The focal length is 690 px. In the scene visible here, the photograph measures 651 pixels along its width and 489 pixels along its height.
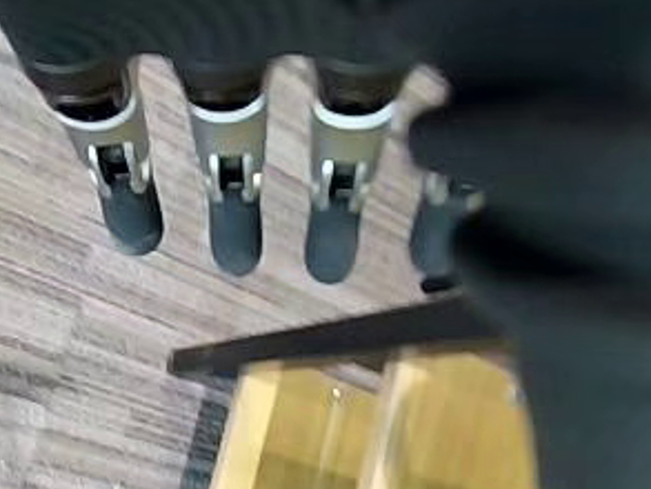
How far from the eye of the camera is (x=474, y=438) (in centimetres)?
38.3

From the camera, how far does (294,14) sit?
0.244 ft

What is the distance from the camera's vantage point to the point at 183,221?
63.0cm

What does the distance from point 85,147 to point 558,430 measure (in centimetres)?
12.7

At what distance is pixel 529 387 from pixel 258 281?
0.60 metres

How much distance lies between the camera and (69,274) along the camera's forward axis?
1.879ft

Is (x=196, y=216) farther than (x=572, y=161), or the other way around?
(x=196, y=216)

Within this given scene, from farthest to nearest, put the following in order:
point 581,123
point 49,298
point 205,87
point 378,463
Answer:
point 49,298
point 378,463
point 205,87
point 581,123

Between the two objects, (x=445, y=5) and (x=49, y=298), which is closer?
(x=445, y=5)

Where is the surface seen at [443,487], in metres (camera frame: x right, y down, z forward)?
(0.066, 0.135, 0.368)

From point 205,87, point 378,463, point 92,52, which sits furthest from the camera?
point 378,463

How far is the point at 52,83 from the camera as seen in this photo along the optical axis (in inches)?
4.58

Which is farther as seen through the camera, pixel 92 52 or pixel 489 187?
pixel 92 52

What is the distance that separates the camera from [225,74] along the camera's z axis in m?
0.13

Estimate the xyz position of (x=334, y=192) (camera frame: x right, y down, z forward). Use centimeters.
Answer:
(0.2, -1.1, 16.5)

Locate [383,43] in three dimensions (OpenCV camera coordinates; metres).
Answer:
(0.006, -0.019, 0.071)

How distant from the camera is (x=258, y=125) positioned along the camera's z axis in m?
0.16

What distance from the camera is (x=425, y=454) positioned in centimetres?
36.5

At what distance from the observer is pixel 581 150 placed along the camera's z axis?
0.05m

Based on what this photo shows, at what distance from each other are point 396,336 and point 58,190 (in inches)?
14.22

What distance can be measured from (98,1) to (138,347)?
0.54 metres

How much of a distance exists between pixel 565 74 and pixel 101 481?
1.890 feet

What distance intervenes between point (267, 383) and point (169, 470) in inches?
5.18
